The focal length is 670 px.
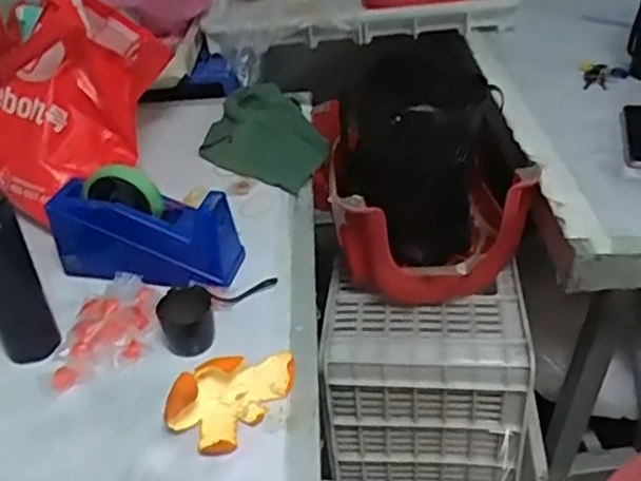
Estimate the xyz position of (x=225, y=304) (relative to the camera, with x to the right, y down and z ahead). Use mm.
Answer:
(-102, 68, 714)

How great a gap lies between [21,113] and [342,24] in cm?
58.6

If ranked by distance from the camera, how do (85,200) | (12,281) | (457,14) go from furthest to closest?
(457,14), (85,200), (12,281)

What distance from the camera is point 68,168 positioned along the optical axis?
831mm

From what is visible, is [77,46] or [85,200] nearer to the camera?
[85,200]

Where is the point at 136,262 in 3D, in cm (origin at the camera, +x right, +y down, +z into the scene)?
(-20.3, 2.4, 74.0)

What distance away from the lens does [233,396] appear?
604 millimetres

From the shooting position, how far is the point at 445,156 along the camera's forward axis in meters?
0.901

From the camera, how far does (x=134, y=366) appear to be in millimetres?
654

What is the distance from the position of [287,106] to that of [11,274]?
20.76 inches

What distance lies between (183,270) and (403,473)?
469mm

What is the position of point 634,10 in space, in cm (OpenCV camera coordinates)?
(64.5, -47.4, 137.5)

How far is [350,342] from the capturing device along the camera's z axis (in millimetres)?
870

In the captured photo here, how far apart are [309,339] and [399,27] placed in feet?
2.793

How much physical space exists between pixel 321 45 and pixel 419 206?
0.507 m

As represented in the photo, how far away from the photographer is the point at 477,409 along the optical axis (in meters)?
0.869

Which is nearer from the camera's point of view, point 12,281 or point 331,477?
point 12,281

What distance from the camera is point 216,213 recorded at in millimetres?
707

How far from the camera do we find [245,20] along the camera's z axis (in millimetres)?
1246

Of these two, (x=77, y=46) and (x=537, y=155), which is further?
(x=537, y=155)

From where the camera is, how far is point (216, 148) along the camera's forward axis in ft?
3.233

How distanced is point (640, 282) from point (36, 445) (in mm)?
641

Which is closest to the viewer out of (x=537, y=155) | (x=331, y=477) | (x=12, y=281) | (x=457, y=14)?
(x=12, y=281)
